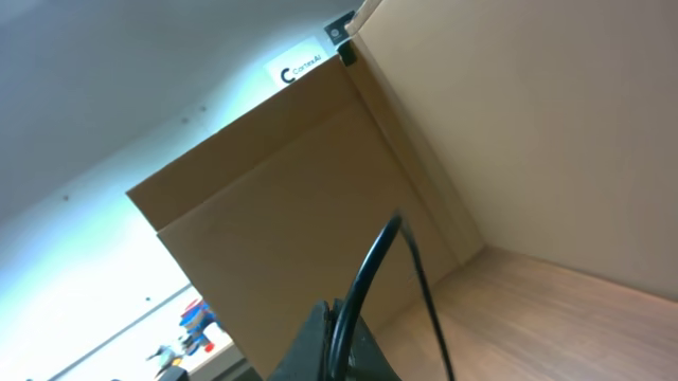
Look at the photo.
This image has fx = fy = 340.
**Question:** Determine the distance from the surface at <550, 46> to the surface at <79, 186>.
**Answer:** 217.4 centimeters

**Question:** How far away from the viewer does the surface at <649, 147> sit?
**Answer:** 47.7 centimeters

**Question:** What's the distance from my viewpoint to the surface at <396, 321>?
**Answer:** 101.4 centimeters

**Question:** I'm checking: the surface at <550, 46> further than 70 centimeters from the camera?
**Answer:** no

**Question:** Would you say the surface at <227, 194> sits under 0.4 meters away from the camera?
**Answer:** no

